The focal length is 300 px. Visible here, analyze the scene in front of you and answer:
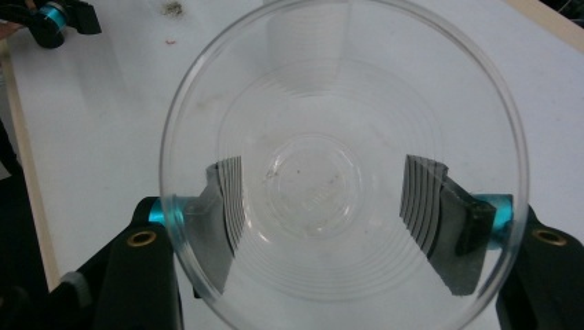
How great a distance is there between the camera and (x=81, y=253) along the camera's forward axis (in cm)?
21.0

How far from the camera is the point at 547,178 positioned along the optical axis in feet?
0.787

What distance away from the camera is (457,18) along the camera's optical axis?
331 millimetres

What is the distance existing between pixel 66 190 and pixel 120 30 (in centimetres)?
18.4

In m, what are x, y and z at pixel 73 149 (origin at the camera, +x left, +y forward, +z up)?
(0.183, 0.249, 0.013)

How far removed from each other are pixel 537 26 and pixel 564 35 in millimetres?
50

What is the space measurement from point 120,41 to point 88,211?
185 millimetres

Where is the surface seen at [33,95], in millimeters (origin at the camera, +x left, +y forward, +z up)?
(239, 276, 64)

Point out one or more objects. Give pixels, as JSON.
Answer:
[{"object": "single clear plastic cup", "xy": [345, 165]}]

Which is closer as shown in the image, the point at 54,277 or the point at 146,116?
the point at 54,277

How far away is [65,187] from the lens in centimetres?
23.3

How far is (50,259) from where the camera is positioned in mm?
208

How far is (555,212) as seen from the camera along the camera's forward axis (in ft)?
0.743

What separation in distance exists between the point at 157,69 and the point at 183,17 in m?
0.079

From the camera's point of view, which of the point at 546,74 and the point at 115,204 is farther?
the point at 546,74

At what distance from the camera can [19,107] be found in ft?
0.884

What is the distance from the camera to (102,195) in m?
0.230
